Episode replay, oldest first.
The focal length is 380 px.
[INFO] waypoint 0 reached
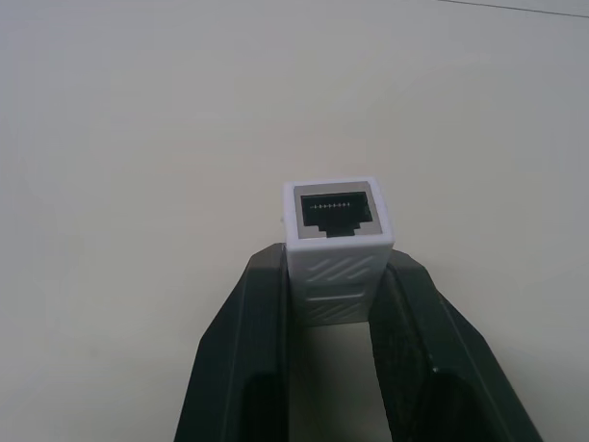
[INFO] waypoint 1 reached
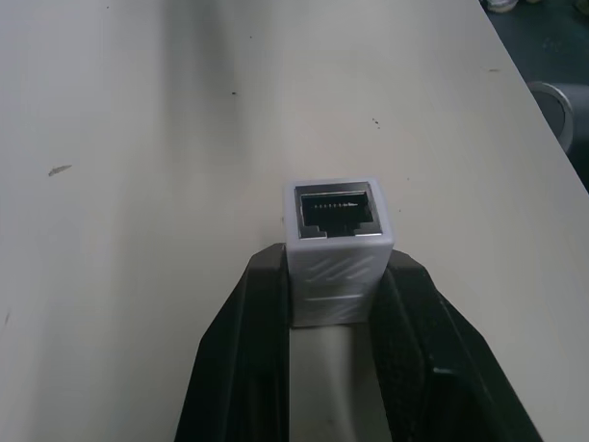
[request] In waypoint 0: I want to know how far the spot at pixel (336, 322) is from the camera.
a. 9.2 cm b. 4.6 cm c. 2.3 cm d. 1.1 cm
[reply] a
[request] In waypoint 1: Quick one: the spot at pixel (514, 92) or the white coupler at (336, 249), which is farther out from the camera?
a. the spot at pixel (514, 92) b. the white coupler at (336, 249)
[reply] a
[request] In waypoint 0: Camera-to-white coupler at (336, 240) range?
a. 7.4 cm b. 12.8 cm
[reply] a
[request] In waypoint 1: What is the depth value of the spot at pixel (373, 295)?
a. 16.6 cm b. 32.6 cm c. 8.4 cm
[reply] c
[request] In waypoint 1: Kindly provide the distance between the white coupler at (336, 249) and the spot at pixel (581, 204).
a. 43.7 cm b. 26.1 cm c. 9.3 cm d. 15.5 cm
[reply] c
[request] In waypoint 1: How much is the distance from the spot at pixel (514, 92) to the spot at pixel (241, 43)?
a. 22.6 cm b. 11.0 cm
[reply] b
